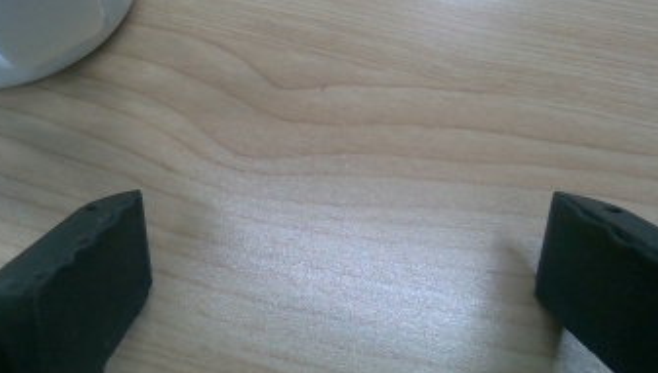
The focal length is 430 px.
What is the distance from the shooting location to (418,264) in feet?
0.344

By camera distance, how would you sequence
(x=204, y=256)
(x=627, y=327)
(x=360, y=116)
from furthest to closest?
(x=360, y=116) > (x=204, y=256) > (x=627, y=327)

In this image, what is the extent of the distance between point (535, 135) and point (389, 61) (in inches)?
1.87

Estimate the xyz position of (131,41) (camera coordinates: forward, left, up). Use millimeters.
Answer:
(130, 62, 45)

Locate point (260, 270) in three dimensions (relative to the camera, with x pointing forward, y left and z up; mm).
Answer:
(102, 17, -20)

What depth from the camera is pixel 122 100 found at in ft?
0.393

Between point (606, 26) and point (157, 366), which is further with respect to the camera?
point (606, 26)

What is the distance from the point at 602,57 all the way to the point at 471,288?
0.089 metres

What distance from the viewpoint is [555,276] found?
84mm

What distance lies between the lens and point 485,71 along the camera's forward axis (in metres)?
0.132

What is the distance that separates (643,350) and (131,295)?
8.6cm

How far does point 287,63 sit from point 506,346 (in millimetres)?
96

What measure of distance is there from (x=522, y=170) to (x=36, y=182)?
130 millimetres

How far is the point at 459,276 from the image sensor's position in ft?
0.342

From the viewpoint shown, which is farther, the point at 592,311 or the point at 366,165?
the point at 366,165

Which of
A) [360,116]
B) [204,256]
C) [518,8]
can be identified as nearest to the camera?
[204,256]

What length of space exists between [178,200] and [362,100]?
5.9cm

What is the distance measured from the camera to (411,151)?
118 mm

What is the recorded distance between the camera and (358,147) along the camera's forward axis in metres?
0.118

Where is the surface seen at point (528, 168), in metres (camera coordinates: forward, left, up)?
(0.118, -0.054, 0.005)

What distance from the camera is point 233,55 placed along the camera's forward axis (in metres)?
0.129

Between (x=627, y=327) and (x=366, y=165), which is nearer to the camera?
(x=627, y=327)

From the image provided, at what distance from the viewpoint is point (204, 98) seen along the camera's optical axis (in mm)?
122
